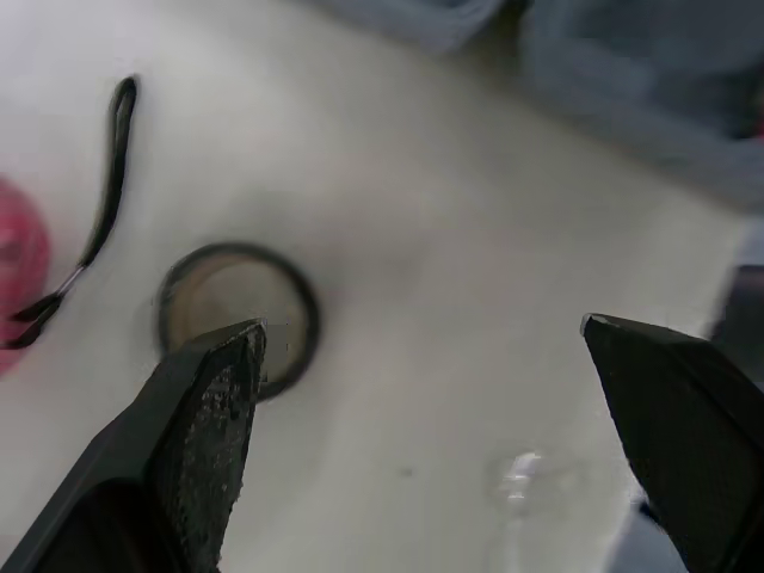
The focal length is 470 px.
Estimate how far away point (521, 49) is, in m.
0.131
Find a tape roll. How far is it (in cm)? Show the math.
Location: (303, 319)
Endpoints: (165, 279), (316, 348)
Size in pixels = √((316 − 165)² + (348 − 279)²) = 166 px
True size ≈ 4.6 cm
Depth = focal length × true size ÷ size in pixels = 470 × 4.6 ÷ 166 = 13.0 cm
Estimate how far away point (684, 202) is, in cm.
13.1
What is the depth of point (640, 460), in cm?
8.3
